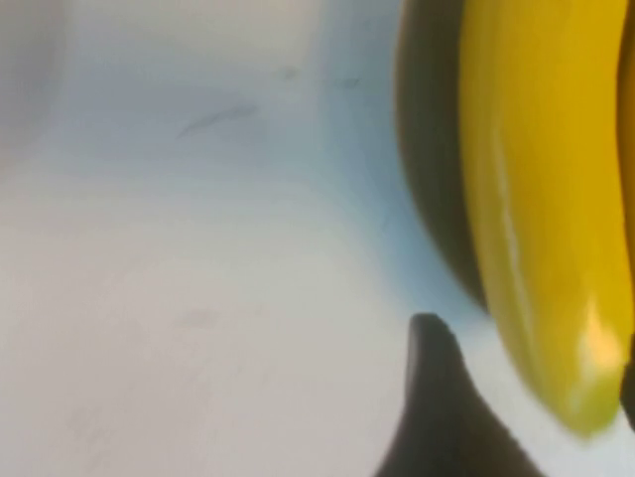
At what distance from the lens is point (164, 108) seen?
0.186m

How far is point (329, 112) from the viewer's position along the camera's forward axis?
184 mm

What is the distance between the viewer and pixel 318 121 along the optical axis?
7.29 inches

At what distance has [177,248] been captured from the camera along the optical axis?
199mm

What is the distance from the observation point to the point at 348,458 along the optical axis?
8.59 inches

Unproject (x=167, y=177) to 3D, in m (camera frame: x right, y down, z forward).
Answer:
(-0.047, -0.024, 0.192)

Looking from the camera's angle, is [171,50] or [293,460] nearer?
[171,50]

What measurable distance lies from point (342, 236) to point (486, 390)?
0.074 metres

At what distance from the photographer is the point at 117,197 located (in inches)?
7.68

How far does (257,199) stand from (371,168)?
0.124ft

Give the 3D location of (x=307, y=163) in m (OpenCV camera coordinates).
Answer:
(-0.003, -0.028, 0.189)

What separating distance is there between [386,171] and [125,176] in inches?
3.26

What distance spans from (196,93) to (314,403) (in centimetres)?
11.2

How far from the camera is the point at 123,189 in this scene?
0.637ft

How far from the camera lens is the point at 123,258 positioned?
0.201 metres

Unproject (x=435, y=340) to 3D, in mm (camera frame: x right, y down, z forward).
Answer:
(20, 15, 103)

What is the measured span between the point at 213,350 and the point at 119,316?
3.4 centimetres

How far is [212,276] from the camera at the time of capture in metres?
0.201

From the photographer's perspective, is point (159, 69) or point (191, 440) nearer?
point (159, 69)

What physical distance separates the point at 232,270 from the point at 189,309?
0.021 m

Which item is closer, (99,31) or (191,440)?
(99,31)
